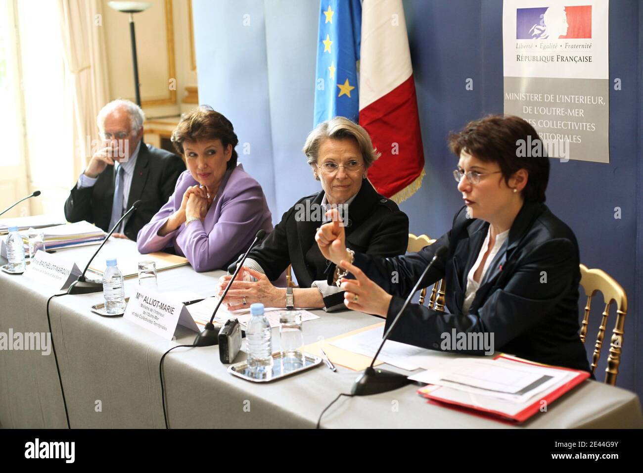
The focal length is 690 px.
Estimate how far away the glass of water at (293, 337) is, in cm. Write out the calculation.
Opposite edges: (289, 310), (293, 369)
Real size ≈ 15.8 cm
Size in pixels = sqrt((293 - 289)^2 + (369 - 310)^2) = 59 px
Distance = focal length * real size / size in pixels = 690 * 15.8 / 59 = 184.8 cm
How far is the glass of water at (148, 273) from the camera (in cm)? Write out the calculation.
Opposite edges: (147, 260), (148, 289)
Real size ≈ 10.9 cm
Size in pixels = sqrt((148 - 147)^2 + (289 - 260)^2) = 29 px
Distance = focal length * real size / size in pixels = 690 * 10.9 / 29 = 259.3 cm
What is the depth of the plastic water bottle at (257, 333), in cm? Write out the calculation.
Opposite edges: (255, 303), (258, 372)
Real size ≈ 17.9 cm
Size in pixels = sqrt((258 - 255)^2 + (372 - 303)^2) = 69 px
Distance = focal length * real size / size in pixels = 690 * 17.9 / 69 = 179.0 cm
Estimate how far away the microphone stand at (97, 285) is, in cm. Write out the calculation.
Opposite edges: (140, 200), (73, 294)
Real size ≈ 43.2 cm
Size in pixels = sqrt((140 - 73)^2 + (294 - 200)^2) = 115 px
Distance = focal length * real size / size in pixels = 690 * 43.2 / 115 = 259.2 cm
